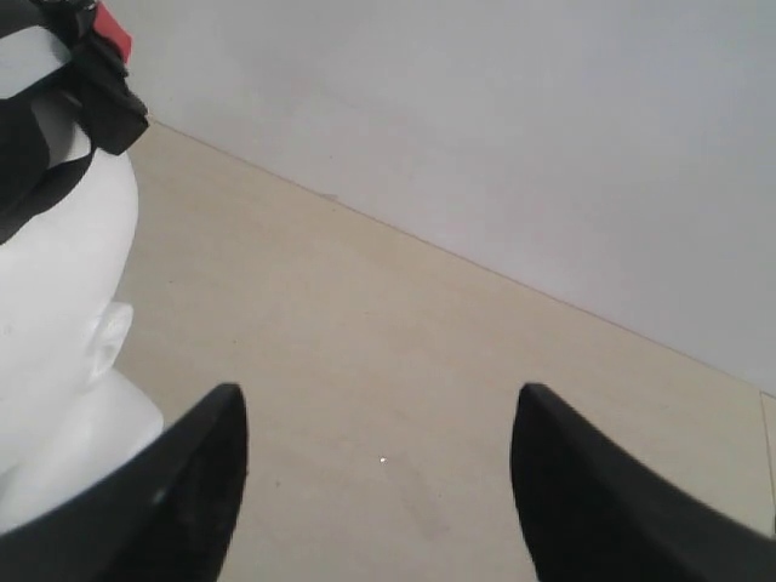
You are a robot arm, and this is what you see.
does the gripper need to shift right to line up with the ear at (103, 346)
Yes or no?
=> no
Tell me the along-axis distance from the gripper's tips to the ear at (103, 346). No need to be exact.
=> 167 millimetres
